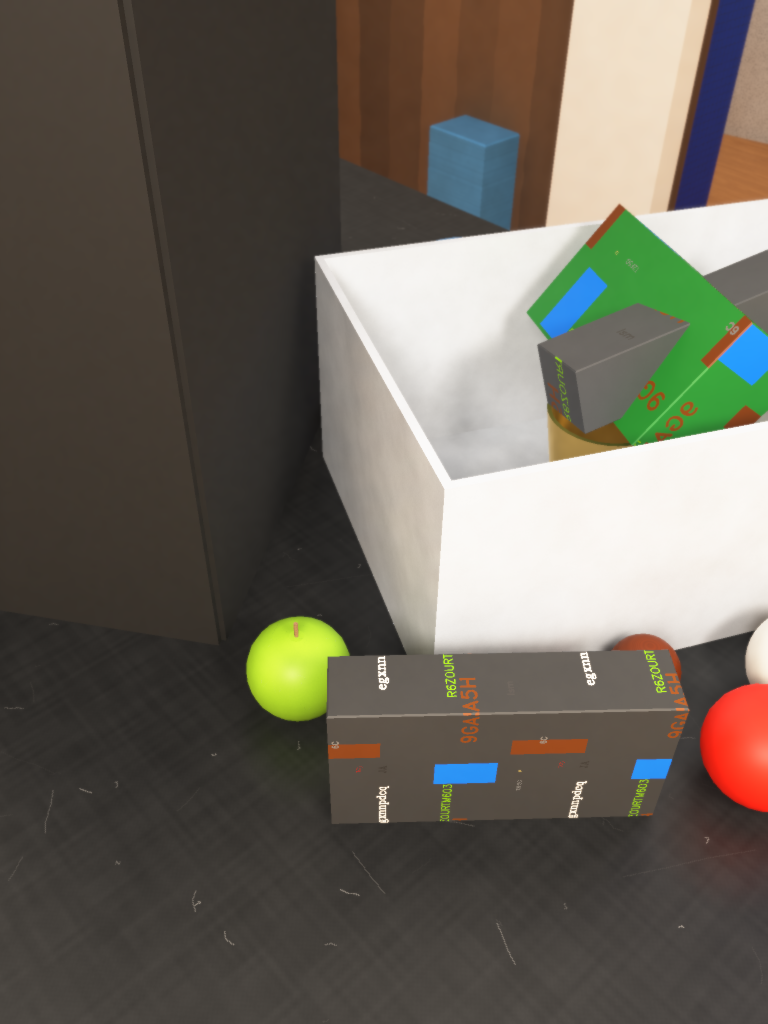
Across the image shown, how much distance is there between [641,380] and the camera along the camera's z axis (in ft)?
1.86

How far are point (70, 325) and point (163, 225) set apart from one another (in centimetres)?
7.7

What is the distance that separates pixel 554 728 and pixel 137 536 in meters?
0.26

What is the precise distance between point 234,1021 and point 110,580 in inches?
10.31

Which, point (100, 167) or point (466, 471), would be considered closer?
point (100, 167)

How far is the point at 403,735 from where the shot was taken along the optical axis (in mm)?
455

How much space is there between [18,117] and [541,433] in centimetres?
48.0

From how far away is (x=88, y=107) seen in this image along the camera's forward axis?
38.8 centimetres

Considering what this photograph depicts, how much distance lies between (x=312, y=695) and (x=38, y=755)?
161mm

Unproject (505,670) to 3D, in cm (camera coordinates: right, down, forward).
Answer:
(6.0, 7.8, 46.6)

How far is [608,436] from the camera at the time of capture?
0.70m

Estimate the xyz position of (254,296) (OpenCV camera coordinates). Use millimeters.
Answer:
(-77, -129, 564)

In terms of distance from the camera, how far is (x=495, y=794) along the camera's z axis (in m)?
0.49

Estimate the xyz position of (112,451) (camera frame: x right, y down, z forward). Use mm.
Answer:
(-147, -33, 510)

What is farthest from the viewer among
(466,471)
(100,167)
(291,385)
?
(466,471)

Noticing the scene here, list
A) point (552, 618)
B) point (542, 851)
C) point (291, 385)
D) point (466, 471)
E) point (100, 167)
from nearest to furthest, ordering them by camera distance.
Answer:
point (100, 167), point (542, 851), point (552, 618), point (291, 385), point (466, 471)

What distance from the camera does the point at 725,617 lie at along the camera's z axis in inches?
23.36

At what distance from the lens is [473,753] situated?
0.47 meters

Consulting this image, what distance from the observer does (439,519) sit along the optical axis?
1.540 feet

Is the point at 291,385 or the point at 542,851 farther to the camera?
the point at 291,385

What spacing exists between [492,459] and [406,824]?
32.6 centimetres

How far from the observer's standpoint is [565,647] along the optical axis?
0.56 metres

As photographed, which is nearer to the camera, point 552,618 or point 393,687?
point 393,687
